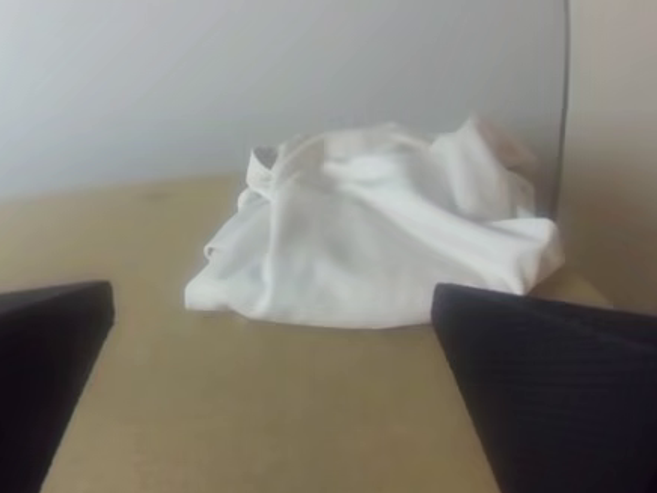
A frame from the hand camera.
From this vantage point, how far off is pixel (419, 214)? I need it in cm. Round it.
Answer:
34 centimeters
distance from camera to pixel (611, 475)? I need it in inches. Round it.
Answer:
2 inches
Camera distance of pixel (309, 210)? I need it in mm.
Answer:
353 millimeters
